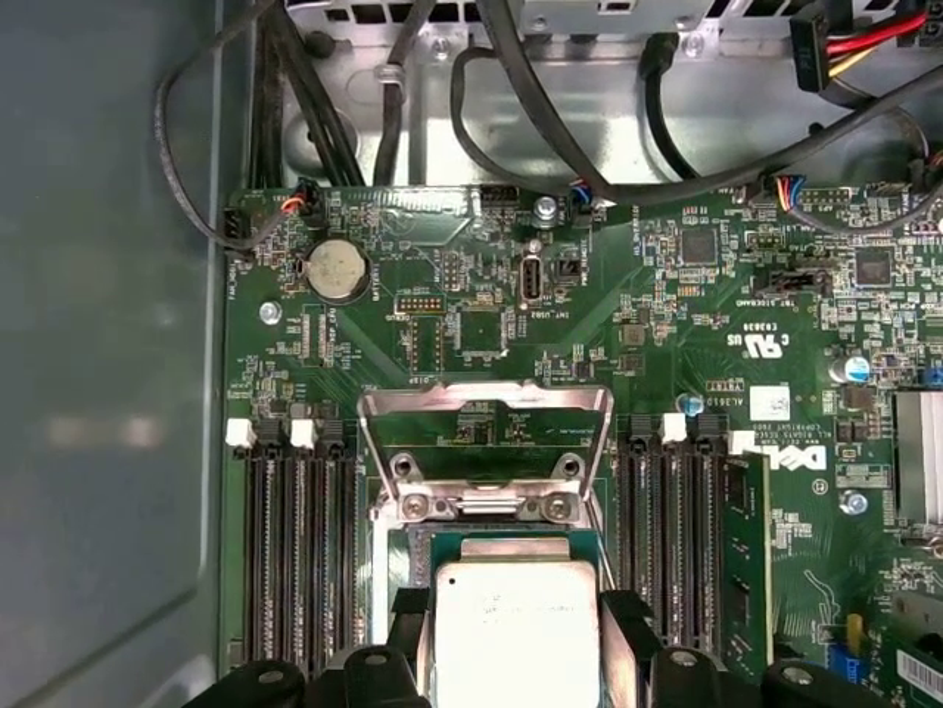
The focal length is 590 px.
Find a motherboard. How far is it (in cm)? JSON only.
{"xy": [709, 369], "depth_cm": 19.5}
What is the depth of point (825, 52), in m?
0.163
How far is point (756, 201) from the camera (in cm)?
19.6
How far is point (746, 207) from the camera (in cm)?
19.7
